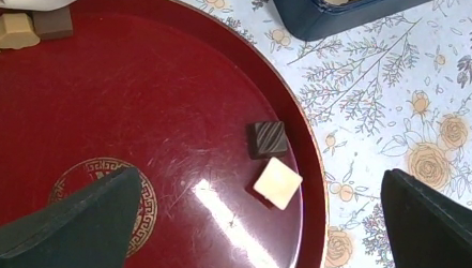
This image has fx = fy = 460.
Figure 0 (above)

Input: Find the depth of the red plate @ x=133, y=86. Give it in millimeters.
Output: 330
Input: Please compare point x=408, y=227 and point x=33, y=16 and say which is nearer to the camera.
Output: point x=408, y=227
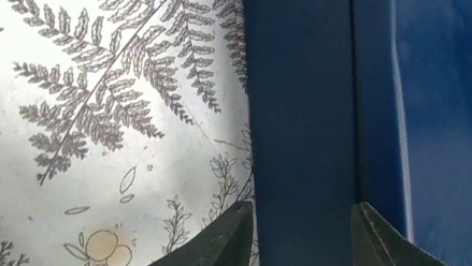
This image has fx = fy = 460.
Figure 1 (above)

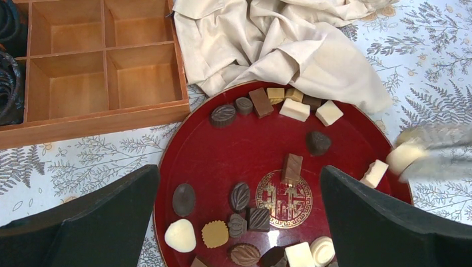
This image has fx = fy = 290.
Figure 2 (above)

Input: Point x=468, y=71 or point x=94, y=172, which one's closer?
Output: point x=94, y=172
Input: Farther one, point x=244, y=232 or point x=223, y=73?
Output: point x=223, y=73
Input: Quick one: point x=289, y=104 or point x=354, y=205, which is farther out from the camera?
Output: point x=289, y=104
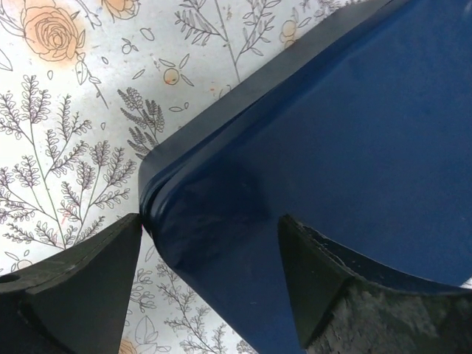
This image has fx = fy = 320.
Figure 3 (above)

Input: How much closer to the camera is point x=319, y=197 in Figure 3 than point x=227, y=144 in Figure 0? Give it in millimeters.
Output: 177
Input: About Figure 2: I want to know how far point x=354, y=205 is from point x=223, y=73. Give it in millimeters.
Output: 294
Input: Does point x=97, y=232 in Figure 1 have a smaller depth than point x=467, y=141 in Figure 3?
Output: yes
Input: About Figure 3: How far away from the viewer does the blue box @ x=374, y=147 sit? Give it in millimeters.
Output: 161
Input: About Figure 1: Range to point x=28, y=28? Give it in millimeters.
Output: 139
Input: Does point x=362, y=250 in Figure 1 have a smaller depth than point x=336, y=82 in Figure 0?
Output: yes
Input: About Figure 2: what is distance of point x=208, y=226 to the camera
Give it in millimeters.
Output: 308
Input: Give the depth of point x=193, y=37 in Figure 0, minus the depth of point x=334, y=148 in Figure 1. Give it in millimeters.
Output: 188
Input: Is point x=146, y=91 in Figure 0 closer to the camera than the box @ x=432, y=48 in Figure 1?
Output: no
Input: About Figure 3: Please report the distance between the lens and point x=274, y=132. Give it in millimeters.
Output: 138
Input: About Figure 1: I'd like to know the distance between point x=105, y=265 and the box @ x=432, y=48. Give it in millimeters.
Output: 130
